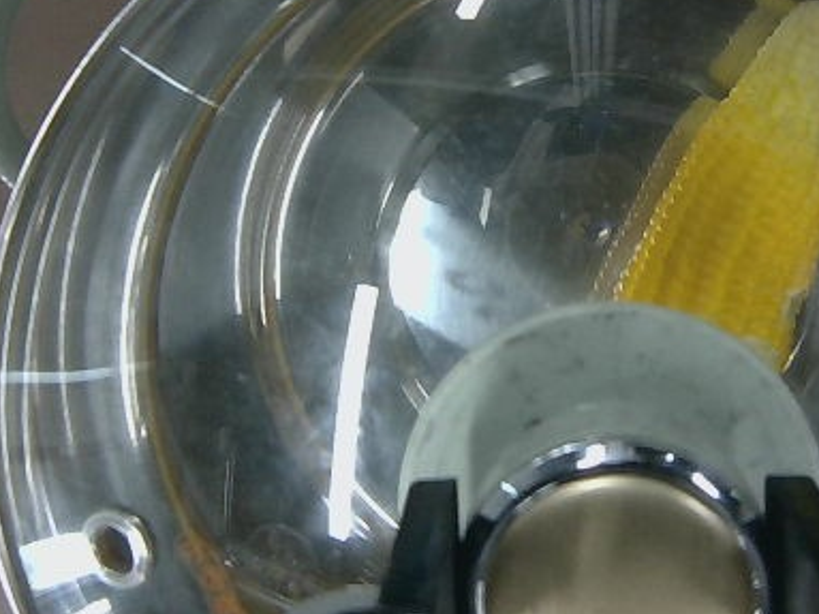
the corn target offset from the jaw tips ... 3 centimetres right / 3 centimetres up / 8 centimetres forward
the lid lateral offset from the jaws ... 6 centimetres left
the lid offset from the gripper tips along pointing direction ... 9 centimetres
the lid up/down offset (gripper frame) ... 6 centimetres up
